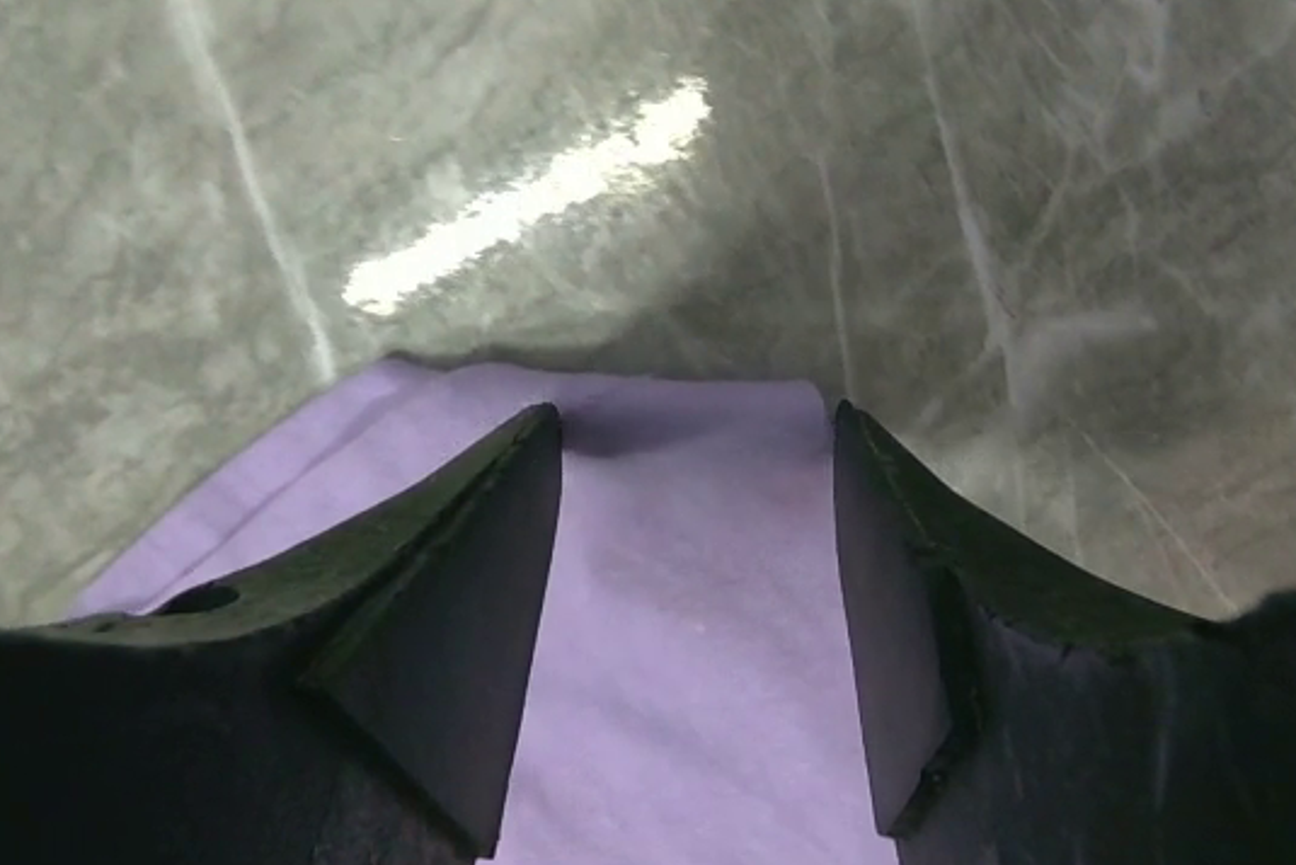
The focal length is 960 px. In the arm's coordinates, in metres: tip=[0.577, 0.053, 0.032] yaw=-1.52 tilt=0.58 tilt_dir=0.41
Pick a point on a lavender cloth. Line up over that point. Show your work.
Lavender cloth: pixel (689, 764)
Going straight down, the gripper lands at: (708, 403)
Gap right in the picture ≈ -0.006 m
Gap up in the picture ≈ -0.080 m
Picture right, in the arm's axes = (cos(yaw), sin(yaw)) = (cos(-1.52), sin(-1.52)) = (0.051, -0.999)
Picture up, in the arm's axes = (-sin(yaw), cos(yaw)) = (0.999, 0.051)
Move = gap right × picture right + gap up × picture up = -0.006 × (0.051, -0.999) + (-0.080) × (0.999, 0.051) = (-0.080, 0.002) m
New position = tip + move = (0.577, 0.053) + (-0.080, 0.002) = (0.497, 0.055) m
Length of the move = √((-0.080)² + 0.002²) = 0.080 m
Already lined up (within 0.02 m)? 0.080 ≥ 0.02, so no
